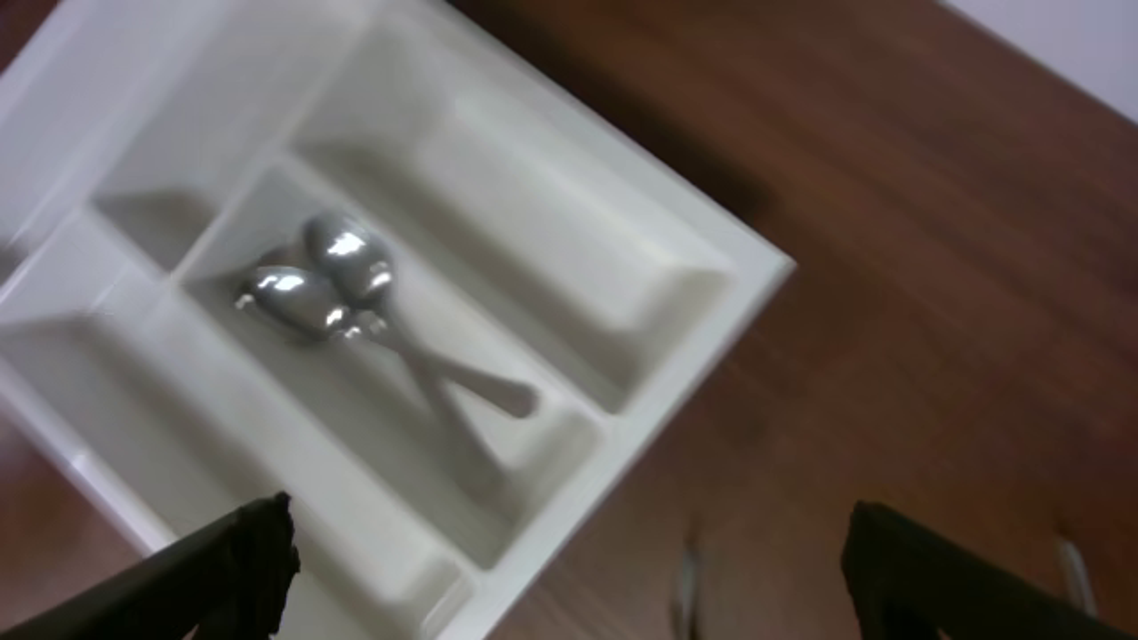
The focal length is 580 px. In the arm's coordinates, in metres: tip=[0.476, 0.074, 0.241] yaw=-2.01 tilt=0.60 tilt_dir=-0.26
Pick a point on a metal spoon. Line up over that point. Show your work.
Metal spoon: at (345, 251)
Spot straight below the gripper: (612, 450)
Gap right in the picture ≈ -0.163 m
Gap up in the picture ≈ 0.116 m
Picture right, in the arm's axes = (cos(yaw), sin(yaw)) = (cos(-2.01), sin(-2.01)) = (-0.425, -0.905)
Picture up, in the arm's axes = (-sin(yaw), cos(yaw)) = (0.905, -0.425)
Move = gap right × picture right + gap up × picture up = -0.163 × (-0.425, -0.905) + 0.116 × (0.905, -0.425) = (0.174, 0.098) m
Goal = tip + move = (0.476, 0.074) + (0.174, 0.098) = (0.650, 0.172) m
Length of the move = √(0.174² + 0.098²) = 0.200 m
Lined up before the move (within 0.02 m)? 0.200 ≥ 0.02, so no
